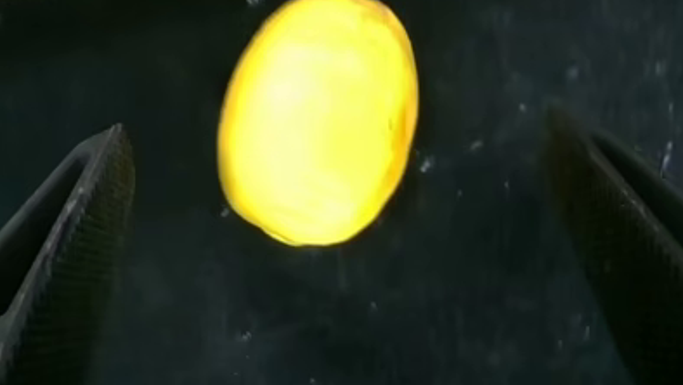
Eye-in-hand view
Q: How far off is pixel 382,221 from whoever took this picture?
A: Around 22.2 cm.
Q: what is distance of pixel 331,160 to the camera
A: Its depth is about 15.7 cm.
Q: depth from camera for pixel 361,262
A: I'd say 22.4 cm.
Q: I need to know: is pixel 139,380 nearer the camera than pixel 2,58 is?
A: no
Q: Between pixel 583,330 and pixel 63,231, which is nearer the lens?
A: The closer one is pixel 63,231.
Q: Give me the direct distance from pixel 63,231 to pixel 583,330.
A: Around 22.3 cm, point to point.
